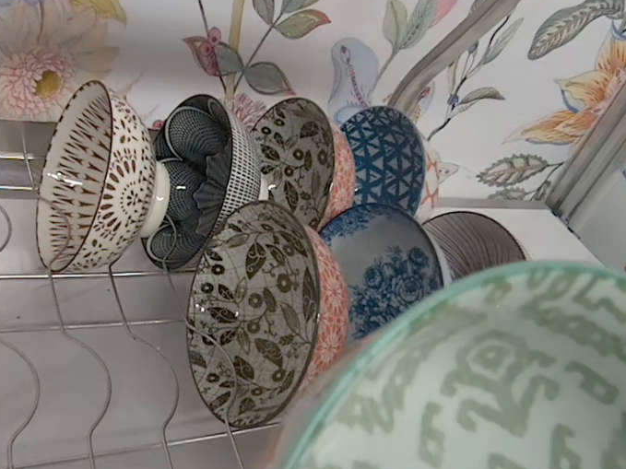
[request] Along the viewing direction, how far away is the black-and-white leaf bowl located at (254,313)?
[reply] approximately 39.2 centimeters
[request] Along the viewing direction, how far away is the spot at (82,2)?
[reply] approximately 46.3 centimeters
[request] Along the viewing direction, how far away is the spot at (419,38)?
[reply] approximately 63.0 centimeters
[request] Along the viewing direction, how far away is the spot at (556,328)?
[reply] approximately 12.8 centimeters
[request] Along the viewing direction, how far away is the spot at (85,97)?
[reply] approximately 39.3 centimeters
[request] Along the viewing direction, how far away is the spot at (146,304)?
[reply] approximately 43.6 centimeters
